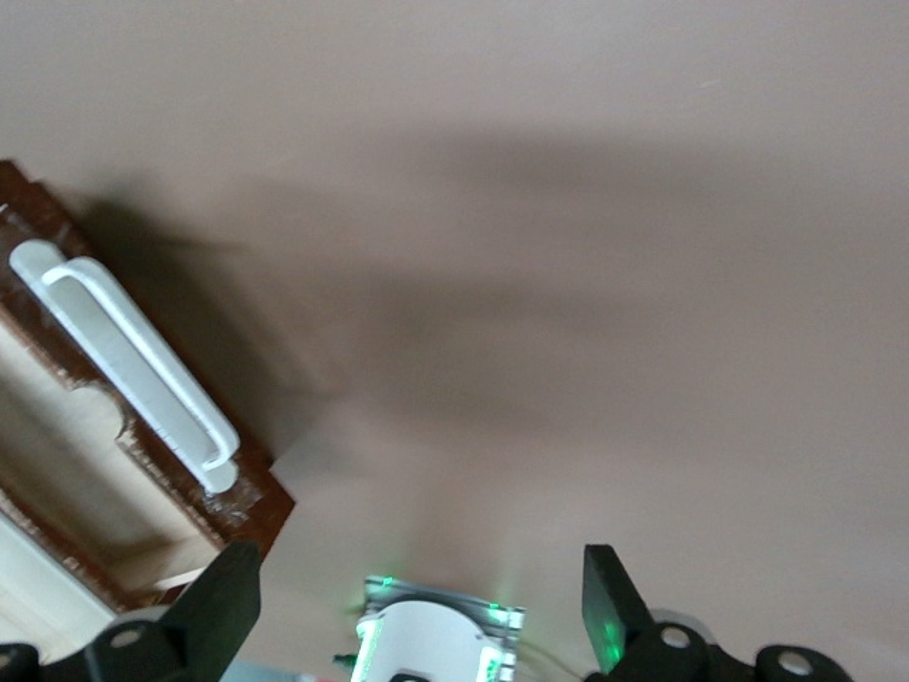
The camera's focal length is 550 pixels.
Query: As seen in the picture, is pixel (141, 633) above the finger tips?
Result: no
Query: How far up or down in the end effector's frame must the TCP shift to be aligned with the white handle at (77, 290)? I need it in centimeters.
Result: 5.7 centimeters up
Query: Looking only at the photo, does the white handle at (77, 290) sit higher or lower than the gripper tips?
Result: higher
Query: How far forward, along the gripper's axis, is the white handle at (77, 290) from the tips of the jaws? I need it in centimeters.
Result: 20.8 centimeters
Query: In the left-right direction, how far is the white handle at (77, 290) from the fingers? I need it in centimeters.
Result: 23.6 centimeters left
